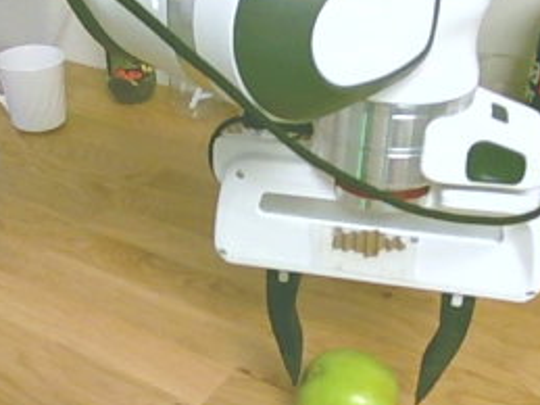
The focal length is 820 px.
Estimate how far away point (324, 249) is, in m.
0.494
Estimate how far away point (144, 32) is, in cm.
37.8
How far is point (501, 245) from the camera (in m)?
0.463
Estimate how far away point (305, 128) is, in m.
0.467
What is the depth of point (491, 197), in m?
0.438
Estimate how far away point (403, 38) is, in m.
0.347
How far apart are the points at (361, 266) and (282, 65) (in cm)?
18.9
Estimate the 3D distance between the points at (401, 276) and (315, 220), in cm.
6.2
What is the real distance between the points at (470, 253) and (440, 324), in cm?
5.8
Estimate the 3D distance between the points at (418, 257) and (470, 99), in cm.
9.8
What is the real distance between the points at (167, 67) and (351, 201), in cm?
14.1
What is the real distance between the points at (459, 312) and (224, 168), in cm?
16.9
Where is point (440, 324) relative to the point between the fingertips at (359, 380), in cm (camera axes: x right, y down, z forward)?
4.2, -3.9, -5.6
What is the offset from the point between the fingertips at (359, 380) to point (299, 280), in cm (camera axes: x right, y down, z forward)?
-4.6, -6.7, -4.7
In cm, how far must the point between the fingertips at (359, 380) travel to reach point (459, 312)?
9.5
